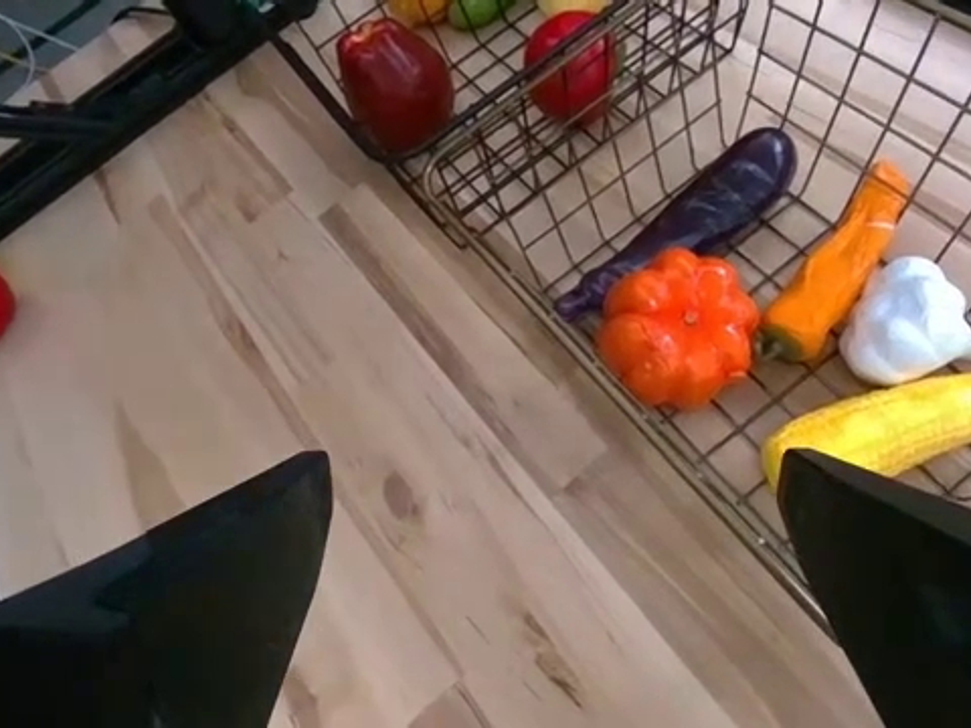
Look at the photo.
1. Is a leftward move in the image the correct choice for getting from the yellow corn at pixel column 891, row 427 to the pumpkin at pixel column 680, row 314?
yes
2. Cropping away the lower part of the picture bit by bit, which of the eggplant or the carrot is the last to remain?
the eggplant
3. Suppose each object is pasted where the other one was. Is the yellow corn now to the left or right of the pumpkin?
left
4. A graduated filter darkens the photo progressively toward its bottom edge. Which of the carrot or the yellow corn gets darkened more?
the yellow corn
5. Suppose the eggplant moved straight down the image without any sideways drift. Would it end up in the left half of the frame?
no
